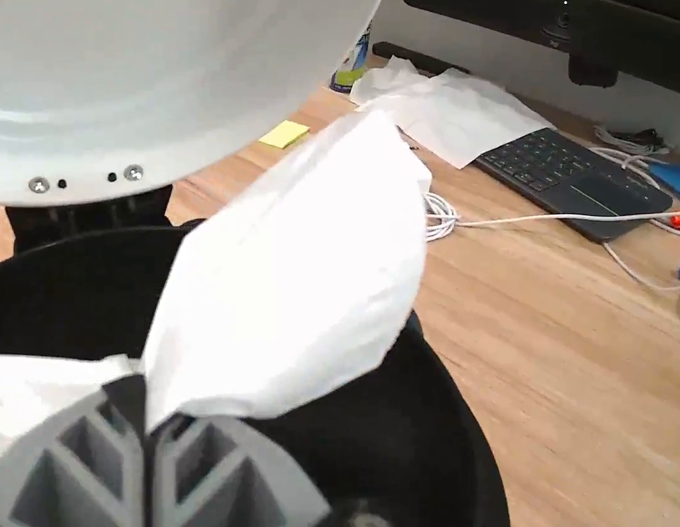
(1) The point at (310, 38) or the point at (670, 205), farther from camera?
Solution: point at (670, 205)
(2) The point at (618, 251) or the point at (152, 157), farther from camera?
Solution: point at (618, 251)
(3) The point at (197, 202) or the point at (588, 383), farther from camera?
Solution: point at (197, 202)
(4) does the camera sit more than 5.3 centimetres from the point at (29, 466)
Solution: Yes.
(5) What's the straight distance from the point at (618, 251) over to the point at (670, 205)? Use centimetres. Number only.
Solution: 10.6
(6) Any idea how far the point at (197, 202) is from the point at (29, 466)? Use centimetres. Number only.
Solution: 60.0
